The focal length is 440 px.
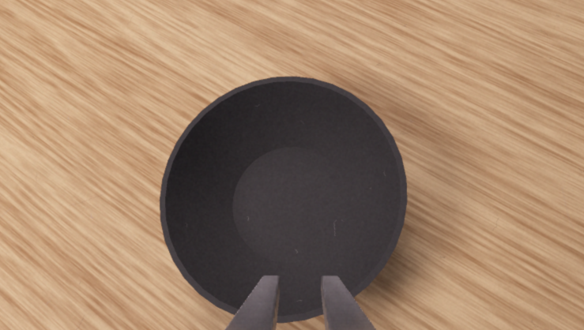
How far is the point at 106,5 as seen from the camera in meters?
0.31

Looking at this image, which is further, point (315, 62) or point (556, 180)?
point (315, 62)

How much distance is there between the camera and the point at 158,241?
0.25m

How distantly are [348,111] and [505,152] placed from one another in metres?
0.09

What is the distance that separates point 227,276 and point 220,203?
4.3cm

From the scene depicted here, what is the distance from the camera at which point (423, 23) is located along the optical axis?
0.26 meters

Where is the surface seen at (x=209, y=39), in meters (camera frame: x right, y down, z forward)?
(-0.054, -0.082, 0.286)

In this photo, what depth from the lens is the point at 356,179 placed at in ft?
0.77

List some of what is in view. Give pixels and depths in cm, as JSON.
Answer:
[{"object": "bowl", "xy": [283, 194], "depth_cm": 24.3}]

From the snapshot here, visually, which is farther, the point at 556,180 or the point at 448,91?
the point at 448,91

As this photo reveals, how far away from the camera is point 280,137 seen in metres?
0.25

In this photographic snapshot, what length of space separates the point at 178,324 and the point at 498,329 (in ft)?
0.54

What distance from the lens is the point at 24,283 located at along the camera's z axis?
26.0 centimetres

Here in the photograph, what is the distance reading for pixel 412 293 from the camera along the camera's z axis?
0.22 metres

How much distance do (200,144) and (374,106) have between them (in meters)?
0.10

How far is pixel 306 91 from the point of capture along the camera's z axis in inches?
9.06

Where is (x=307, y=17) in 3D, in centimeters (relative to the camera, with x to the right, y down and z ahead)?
(0.9, -9.3, 27.8)
